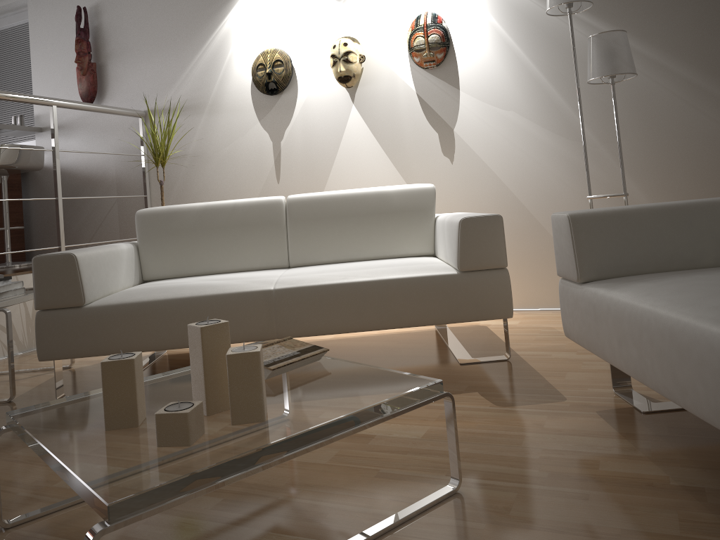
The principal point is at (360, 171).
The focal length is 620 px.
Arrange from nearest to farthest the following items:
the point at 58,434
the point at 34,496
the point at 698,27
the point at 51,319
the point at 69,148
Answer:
the point at 58,434 → the point at 34,496 → the point at 51,319 → the point at 698,27 → the point at 69,148

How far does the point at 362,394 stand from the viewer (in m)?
1.32

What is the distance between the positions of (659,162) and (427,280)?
1.59 metres

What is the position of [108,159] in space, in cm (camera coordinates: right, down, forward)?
(-191, -9, 469)

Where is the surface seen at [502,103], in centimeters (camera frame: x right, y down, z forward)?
(80, -39, 347)

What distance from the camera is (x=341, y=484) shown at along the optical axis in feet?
4.79

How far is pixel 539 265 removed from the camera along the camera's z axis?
3369 mm

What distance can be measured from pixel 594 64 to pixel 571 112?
0.68 metres

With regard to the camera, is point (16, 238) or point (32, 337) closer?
point (32, 337)

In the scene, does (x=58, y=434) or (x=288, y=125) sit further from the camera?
(x=288, y=125)

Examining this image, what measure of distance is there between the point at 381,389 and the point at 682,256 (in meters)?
1.00

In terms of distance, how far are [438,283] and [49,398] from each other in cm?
162

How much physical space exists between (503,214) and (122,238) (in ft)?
9.34

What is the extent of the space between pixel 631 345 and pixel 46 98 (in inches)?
141

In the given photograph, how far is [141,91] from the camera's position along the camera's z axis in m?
4.56

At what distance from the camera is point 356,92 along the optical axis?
384 centimetres

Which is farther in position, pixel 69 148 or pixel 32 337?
pixel 69 148

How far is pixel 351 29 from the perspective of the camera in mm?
3861

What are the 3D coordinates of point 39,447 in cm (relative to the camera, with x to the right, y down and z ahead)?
(-62, 53, 119)

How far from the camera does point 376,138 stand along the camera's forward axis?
3.78m

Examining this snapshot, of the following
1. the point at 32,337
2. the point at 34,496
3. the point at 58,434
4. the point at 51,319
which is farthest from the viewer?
the point at 32,337

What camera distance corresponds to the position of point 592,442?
1.57 m

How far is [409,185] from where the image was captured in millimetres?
3009
